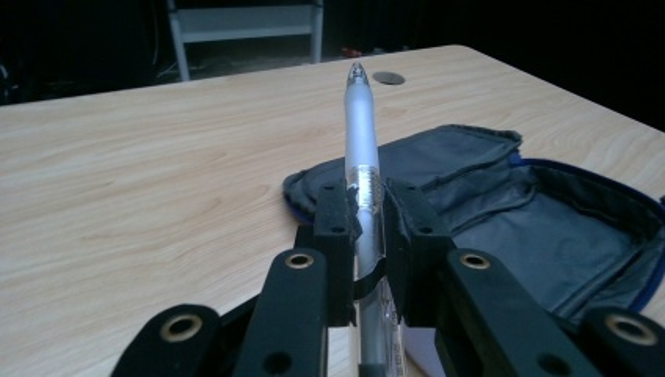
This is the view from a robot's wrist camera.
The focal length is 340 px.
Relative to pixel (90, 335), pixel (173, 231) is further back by 6.2 cm.
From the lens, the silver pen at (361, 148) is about 12.3 cm away.
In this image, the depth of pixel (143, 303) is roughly 20.8 cm.
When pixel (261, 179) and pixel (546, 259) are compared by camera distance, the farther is pixel (261, 179).
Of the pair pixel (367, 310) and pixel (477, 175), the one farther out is pixel (477, 175).
